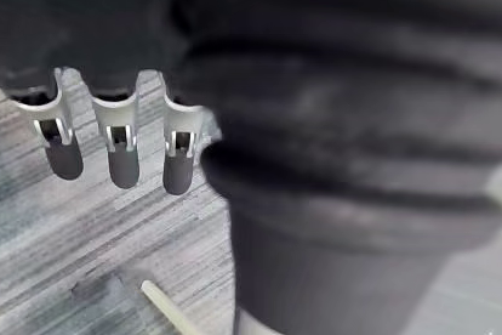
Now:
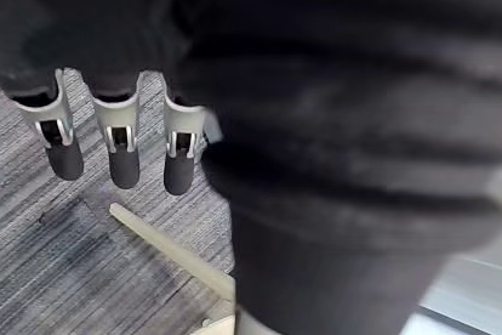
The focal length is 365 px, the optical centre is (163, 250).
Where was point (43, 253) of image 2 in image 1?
[68, 322]
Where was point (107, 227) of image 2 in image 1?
[136, 303]
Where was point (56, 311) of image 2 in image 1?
out of view
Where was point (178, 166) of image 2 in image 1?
on the gripper
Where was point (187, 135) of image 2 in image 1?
on the gripper
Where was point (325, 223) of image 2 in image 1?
on the gripper
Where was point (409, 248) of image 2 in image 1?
on the gripper
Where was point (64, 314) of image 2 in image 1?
out of view
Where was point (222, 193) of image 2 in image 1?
on the gripper
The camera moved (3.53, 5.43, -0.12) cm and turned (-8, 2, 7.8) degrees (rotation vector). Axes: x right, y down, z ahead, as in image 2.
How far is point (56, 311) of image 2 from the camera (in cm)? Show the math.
Same point in image 1: out of view, so can't triangulate
Depth ≈ 66.9 cm
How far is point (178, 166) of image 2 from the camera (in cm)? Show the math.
Same point in image 1: it moves with the camera, so can't triangulate
Depth ≈ 17.7 cm
